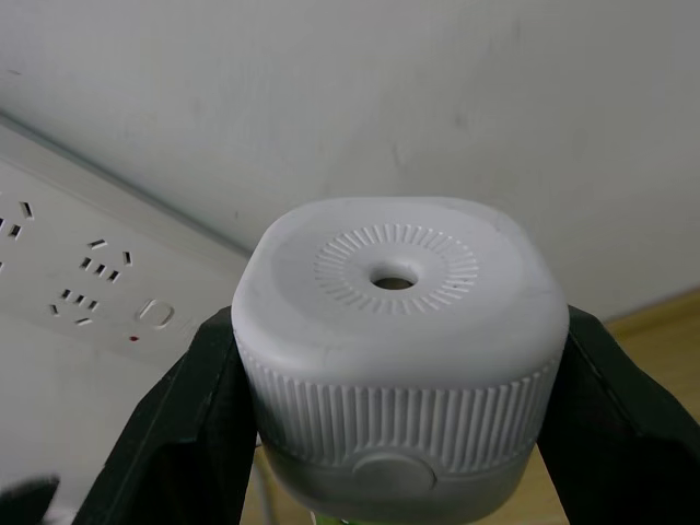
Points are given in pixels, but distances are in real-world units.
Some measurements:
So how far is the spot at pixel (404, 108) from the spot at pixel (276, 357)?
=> About 15.5 centimetres apart.
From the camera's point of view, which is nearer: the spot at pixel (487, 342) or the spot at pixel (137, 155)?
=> The spot at pixel (487, 342) sits closer.
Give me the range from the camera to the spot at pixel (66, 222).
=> About 20.6 centimetres from the camera.
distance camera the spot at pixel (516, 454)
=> Roughly 6.9 centimetres.
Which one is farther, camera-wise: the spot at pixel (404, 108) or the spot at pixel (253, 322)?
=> The spot at pixel (404, 108) is further.
